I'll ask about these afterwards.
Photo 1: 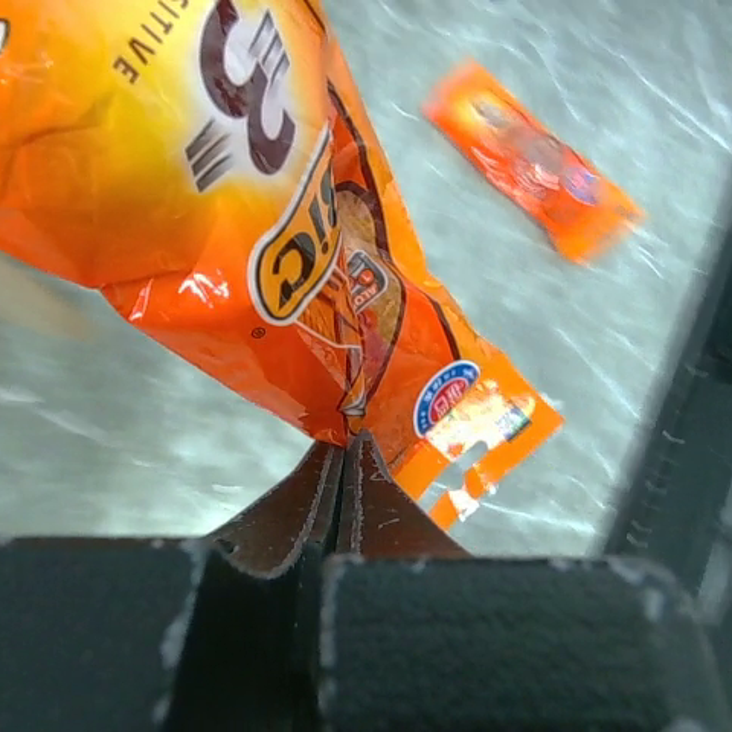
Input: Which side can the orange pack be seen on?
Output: Right
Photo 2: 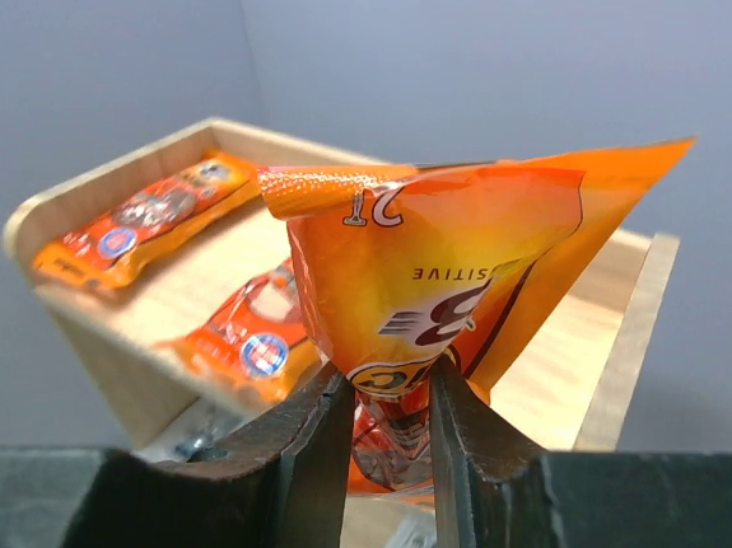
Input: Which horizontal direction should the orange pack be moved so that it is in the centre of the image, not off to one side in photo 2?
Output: Right
